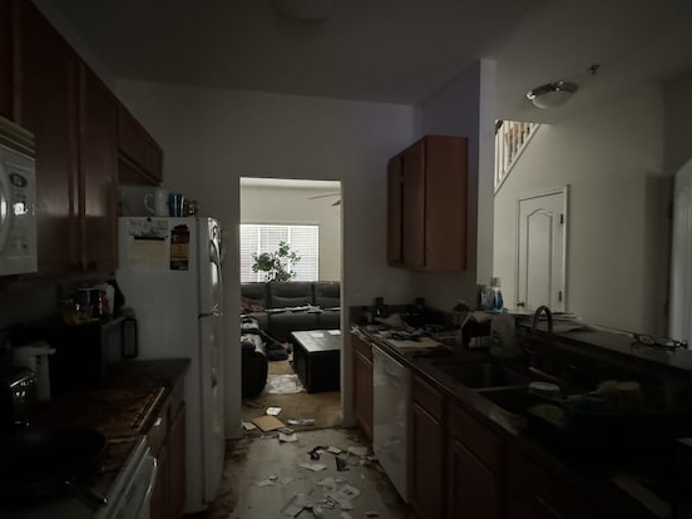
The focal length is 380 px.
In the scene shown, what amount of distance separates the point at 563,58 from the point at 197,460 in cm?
334

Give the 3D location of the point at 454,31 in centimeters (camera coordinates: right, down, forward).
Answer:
(62, -130, 222)

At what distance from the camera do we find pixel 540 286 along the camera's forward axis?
394 centimetres

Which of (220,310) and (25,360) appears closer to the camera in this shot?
(25,360)

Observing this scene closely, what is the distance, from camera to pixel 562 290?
367cm

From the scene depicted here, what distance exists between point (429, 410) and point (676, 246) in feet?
7.41

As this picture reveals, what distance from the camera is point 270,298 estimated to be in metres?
6.63

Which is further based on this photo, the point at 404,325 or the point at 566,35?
the point at 404,325

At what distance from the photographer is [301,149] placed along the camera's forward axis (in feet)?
10.4

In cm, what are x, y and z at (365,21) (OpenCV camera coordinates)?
(11, -130, 212)

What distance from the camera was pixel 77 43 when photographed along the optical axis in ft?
7.35

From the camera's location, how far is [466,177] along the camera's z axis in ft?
8.76

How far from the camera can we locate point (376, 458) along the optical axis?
2675 millimetres

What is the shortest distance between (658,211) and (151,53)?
3810 mm

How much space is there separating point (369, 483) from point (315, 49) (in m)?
2.78

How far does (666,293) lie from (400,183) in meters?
2.20

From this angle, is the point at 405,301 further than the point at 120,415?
Yes

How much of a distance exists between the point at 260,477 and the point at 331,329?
3349 millimetres

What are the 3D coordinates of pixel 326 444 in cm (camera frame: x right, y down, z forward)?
(-15, 143, 293)

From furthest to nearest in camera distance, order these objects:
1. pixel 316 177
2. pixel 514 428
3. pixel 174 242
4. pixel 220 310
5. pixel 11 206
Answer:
pixel 316 177, pixel 220 310, pixel 174 242, pixel 514 428, pixel 11 206

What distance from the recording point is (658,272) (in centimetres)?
296

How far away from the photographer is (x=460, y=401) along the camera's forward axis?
1.55m

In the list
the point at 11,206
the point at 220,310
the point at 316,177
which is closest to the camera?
the point at 11,206
